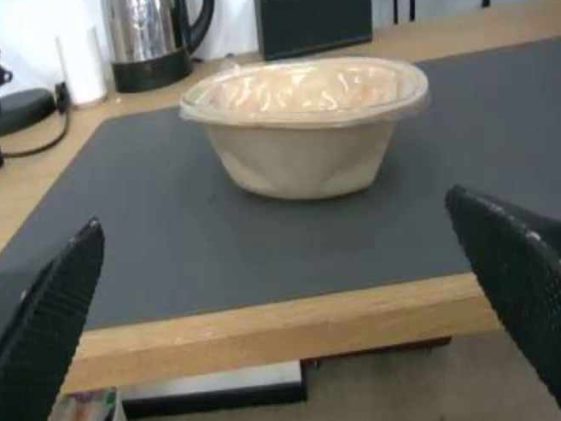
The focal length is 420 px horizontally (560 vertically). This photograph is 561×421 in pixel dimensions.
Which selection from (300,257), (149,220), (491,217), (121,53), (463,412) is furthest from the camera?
(463,412)

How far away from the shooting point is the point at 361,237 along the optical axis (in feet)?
0.95

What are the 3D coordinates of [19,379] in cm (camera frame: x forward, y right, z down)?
(7.1, -4.7, 2.3)

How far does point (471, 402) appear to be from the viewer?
1248 millimetres

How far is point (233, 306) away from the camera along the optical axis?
0.24m

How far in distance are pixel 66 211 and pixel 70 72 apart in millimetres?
369

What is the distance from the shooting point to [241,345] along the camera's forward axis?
0.22m

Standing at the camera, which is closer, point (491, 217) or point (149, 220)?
point (491, 217)

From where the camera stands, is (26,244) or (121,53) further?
(121,53)

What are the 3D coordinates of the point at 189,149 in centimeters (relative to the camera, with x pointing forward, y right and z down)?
(45.5, -10.3, -5.1)

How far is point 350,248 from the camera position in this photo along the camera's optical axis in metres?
0.28

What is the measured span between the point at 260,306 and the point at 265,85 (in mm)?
216

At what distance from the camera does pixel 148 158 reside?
451 mm

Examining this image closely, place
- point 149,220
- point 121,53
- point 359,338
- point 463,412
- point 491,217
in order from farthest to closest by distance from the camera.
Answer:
point 463,412 > point 121,53 > point 149,220 > point 359,338 > point 491,217

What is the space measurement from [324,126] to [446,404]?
1167 mm

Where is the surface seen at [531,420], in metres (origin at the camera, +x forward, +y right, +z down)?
(1.197, 0.663, 0.416)

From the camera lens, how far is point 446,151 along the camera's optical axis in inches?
15.25

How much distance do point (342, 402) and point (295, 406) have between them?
0.14 metres

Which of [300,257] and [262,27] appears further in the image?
[262,27]

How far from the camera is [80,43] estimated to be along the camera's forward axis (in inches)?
25.50

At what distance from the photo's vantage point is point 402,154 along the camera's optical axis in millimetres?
393

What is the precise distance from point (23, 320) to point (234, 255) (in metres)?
0.21
